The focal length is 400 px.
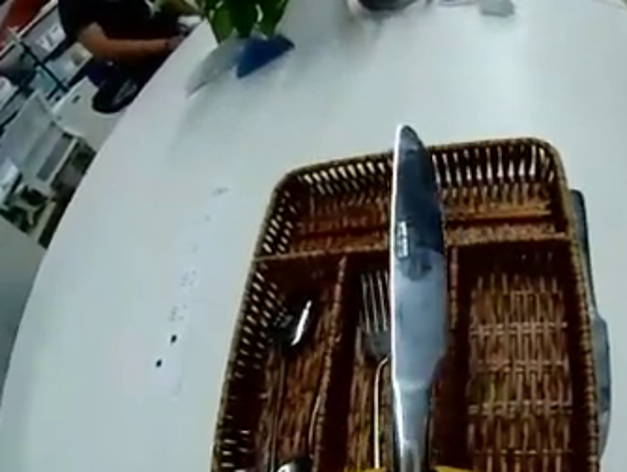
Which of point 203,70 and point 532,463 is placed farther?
point 203,70

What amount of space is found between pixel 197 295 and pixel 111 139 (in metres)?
0.750

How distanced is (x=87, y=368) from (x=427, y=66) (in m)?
0.614

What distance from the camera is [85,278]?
598 mm

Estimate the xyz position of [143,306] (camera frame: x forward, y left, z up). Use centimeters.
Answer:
(46.6, 22.0, -7.9)

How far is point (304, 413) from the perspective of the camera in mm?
284

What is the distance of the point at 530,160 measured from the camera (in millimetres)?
289

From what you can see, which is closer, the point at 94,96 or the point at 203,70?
the point at 203,70

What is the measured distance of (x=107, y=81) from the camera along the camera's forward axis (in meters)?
1.490

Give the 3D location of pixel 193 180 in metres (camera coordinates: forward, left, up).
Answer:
(0.567, 0.179, 0.085)

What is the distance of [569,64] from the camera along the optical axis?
383 mm

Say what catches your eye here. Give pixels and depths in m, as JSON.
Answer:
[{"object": "white worktop", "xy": [133, 405], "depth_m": 0.386}, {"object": "knife", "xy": [410, 311], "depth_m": 0.117}, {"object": "wicker tray", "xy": [517, 349], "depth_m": 0.238}]

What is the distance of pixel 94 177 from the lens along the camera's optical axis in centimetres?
84.7

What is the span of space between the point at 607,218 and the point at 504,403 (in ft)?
0.592

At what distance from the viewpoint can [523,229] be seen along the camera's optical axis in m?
0.286

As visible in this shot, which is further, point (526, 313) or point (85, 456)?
point (85, 456)

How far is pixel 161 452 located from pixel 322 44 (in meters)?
0.662

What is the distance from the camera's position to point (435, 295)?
0.119m
